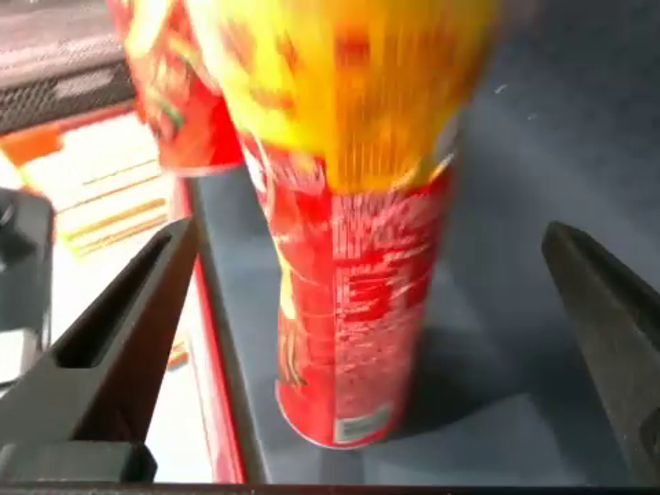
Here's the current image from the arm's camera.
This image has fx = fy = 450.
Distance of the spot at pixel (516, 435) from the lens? 228 millimetres.
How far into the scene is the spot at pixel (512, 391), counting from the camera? 244 millimetres.
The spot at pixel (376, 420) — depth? 191 millimetres.
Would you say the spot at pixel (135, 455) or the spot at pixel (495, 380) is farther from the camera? The spot at pixel (495, 380).
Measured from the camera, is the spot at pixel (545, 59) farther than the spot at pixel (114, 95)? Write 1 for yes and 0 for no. 0
